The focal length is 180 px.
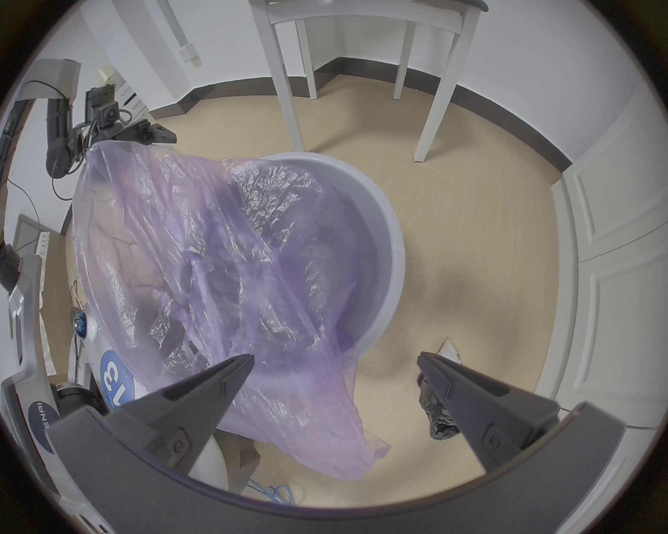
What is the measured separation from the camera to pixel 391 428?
29.8 cm

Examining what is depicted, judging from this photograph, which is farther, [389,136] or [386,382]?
[389,136]

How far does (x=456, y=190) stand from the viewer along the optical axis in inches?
16.30

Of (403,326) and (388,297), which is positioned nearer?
(388,297)

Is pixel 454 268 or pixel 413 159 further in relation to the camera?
pixel 413 159

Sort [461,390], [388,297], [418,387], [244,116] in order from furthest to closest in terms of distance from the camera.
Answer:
[244,116] → [418,387] → [388,297] → [461,390]

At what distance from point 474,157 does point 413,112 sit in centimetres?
27.8

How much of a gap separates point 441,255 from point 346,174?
0.323 metres

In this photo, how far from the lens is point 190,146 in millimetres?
549

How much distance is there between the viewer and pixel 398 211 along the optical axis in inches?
16.11

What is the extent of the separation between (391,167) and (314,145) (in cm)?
24.1

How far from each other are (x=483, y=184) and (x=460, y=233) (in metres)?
0.219

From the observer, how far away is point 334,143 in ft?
1.567

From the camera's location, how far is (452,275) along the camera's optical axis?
364 mm

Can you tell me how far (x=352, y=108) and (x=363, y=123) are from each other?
106 millimetres

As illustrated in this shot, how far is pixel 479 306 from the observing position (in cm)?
34.2

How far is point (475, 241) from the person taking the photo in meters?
0.378

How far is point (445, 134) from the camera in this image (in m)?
0.468

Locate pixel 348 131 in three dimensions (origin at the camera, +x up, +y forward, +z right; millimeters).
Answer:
(431, 487, 46)

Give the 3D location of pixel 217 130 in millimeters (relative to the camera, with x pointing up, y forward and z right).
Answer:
(566, 553, -482)

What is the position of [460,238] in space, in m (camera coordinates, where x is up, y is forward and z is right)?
(0.070, 0.382, 0.311)

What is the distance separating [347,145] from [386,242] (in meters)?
0.462

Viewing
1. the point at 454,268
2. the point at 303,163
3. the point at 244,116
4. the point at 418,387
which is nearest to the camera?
the point at 303,163
